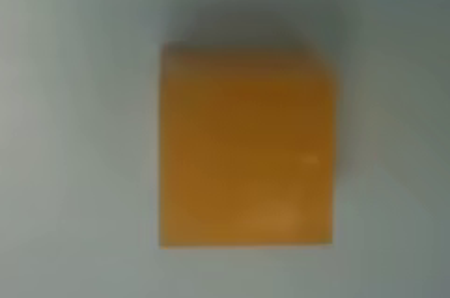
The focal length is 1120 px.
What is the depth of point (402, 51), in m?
0.290
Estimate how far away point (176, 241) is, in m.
0.251
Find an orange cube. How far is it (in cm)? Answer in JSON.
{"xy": [243, 148], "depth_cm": 24.8}
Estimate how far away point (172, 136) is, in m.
0.247
